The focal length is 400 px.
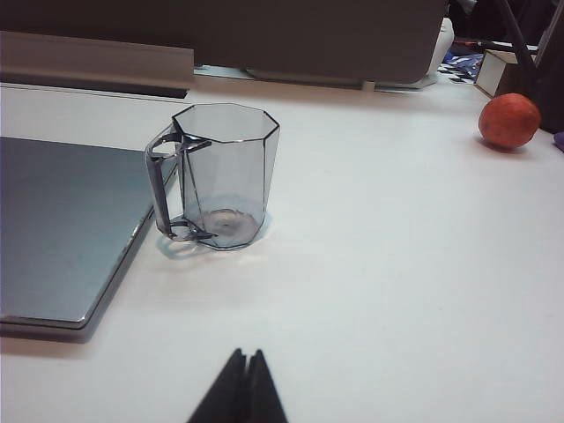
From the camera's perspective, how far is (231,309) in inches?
11.13

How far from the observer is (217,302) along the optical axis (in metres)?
0.287

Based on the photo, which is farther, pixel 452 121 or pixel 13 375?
pixel 452 121

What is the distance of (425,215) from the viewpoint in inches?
16.21

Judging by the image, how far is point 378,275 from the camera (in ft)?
1.080

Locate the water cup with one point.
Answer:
(218, 174)

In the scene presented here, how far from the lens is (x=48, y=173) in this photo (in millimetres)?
369

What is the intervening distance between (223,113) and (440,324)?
23.7cm

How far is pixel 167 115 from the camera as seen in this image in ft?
1.838

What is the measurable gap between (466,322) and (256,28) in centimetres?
57.2

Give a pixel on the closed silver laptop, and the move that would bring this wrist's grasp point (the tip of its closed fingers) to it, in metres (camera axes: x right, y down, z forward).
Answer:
(62, 229), offset (-0.162, -0.022, 0.210)

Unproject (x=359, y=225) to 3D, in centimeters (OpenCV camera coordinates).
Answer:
(7.0, 1.4, 38.6)

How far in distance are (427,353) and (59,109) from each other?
1.749 feet

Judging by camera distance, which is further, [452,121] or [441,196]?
[452,121]

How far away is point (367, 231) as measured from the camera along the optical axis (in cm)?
37.9

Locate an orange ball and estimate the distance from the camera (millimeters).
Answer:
[508,120], 547 millimeters

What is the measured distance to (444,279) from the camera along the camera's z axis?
0.333m

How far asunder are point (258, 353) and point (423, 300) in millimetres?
140

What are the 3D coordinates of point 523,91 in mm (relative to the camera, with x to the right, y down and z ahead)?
(452, -228, 771)

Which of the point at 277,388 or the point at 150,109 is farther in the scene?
the point at 150,109
